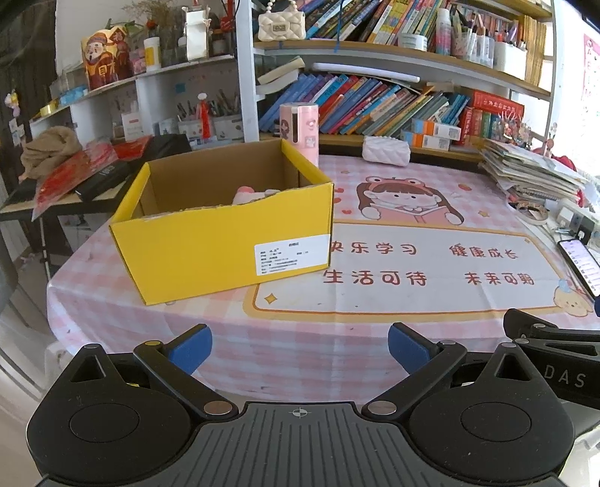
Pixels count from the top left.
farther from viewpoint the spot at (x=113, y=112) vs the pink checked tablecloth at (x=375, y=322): spot at (x=113, y=112)
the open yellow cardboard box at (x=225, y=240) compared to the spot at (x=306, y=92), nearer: open yellow cardboard box at (x=225, y=240)
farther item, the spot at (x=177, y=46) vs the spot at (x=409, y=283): spot at (x=177, y=46)
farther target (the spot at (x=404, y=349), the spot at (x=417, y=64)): spot at (x=417, y=64)
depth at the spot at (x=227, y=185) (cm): 45.7
